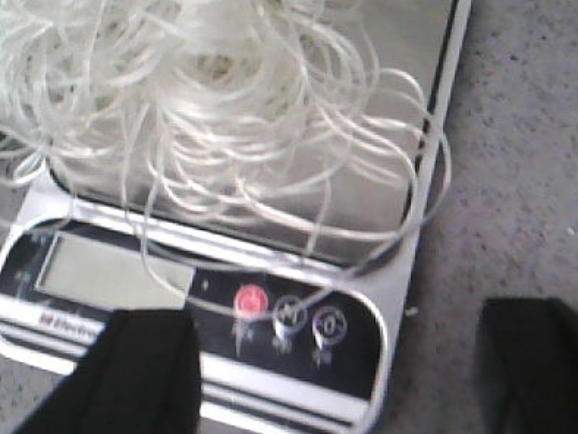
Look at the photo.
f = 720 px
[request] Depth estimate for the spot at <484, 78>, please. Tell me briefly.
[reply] It's about 31.1 centimetres away.
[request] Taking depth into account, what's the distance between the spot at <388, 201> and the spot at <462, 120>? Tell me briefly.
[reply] Approximately 7.1 centimetres.
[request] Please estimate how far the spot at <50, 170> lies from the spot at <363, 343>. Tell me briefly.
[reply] Just about 13.4 centimetres.
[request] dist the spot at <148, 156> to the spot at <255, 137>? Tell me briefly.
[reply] It's about 4.3 centimetres.
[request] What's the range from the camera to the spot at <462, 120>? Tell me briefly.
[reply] 30.5 centimetres, roughly.
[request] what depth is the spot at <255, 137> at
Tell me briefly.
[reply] It's 25.4 centimetres away.
